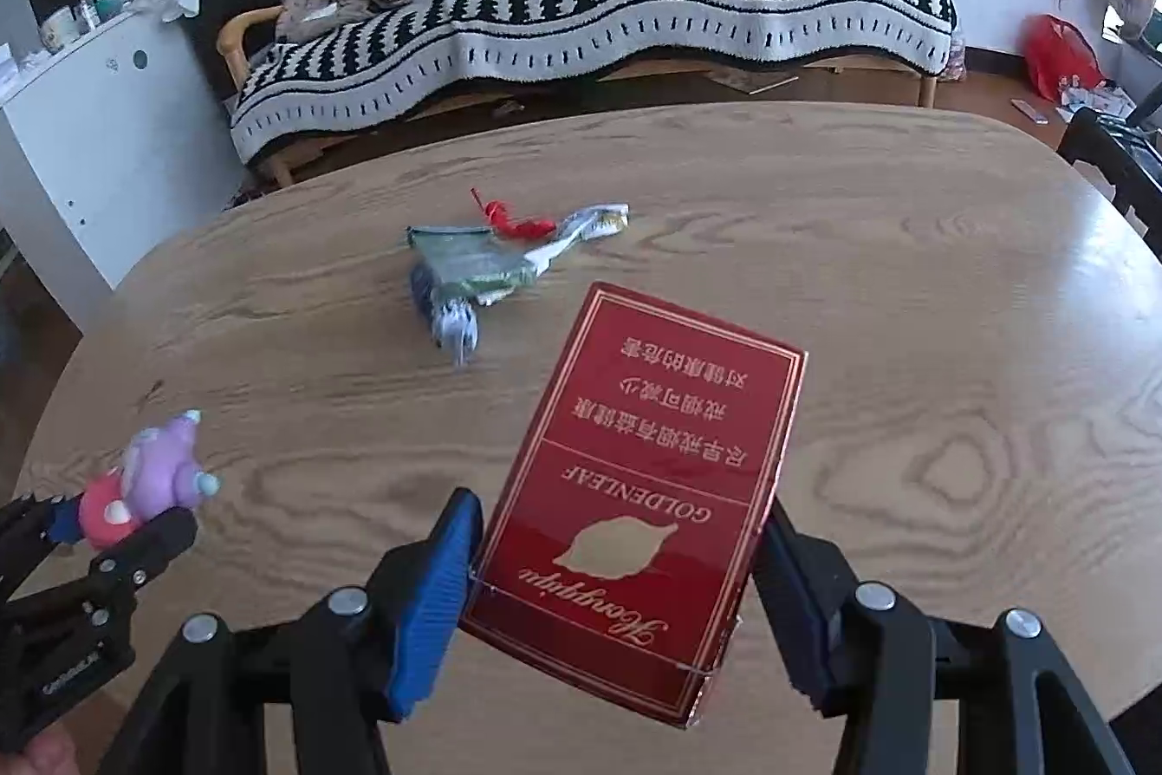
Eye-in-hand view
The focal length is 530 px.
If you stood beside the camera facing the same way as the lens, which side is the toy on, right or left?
left
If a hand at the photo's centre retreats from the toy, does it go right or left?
right
